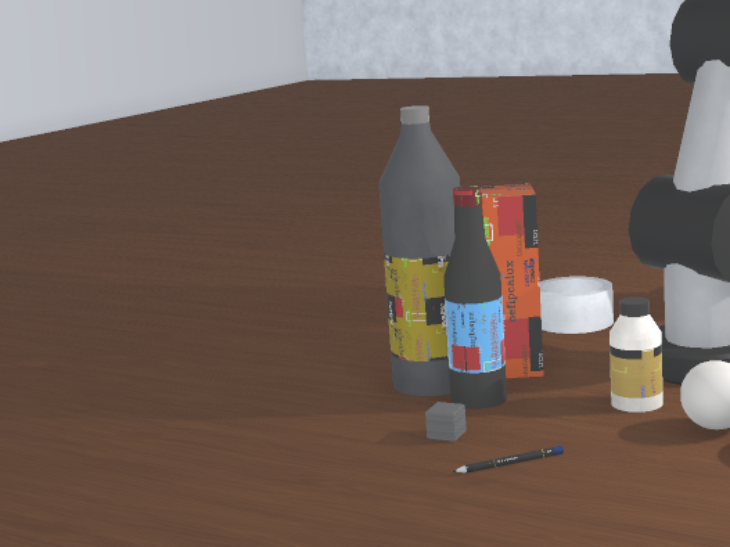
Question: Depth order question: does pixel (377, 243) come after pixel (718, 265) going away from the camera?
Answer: Yes

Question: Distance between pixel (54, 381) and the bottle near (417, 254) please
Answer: From pixel (54, 381) to the bottle near (417, 254) it is 0.50 m.

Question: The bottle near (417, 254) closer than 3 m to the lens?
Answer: Yes

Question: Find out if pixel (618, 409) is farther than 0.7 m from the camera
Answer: Yes

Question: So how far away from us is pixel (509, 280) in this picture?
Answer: Looking through the camera, pixel (509, 280) is about 1.42 m away.

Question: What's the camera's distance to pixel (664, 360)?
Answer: The camera sees pixel (664, 360) at a depth of 1.39 m.

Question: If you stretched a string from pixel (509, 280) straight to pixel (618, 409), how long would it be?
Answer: The segment joining pixel (509, 280) and pixel (618, 409) has a length of 0.19 m.

